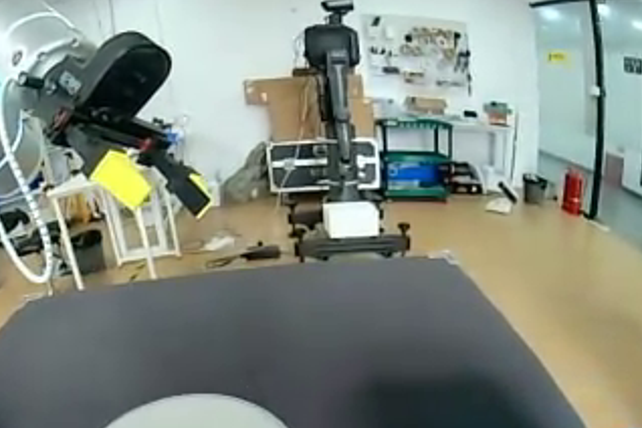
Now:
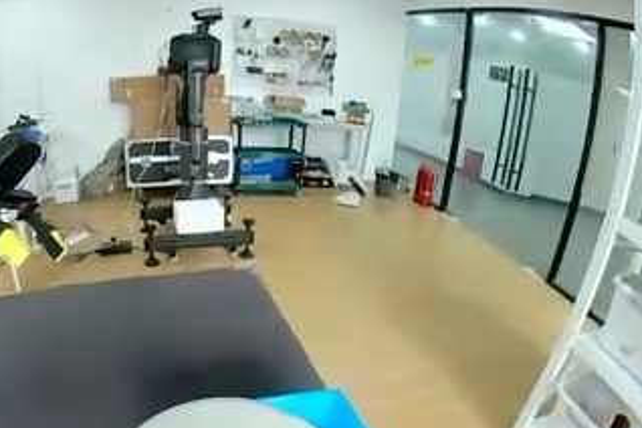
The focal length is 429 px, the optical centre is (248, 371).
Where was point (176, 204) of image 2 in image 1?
[326, 207]
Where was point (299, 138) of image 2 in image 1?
[445, 140]
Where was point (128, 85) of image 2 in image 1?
[263, 88]
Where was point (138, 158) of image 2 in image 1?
[281, 161]
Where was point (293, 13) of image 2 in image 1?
[421, 9]
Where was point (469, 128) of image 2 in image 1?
[610, 127]
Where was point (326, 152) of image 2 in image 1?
[472, 156]
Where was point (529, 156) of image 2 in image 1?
out of view
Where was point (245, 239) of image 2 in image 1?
[401, 245]
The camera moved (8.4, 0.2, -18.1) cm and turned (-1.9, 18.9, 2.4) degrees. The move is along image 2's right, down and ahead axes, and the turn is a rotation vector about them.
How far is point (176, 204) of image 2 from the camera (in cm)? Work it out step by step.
In image 1: (326, 207)
Lens distortion: too large to triangulate
Estimated depth: about 242.8 cm
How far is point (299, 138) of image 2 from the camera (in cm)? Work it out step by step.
In image 1: (445, 140)
Lens distortion: too large to triangulate
Estimated depth: about 376.4 cm
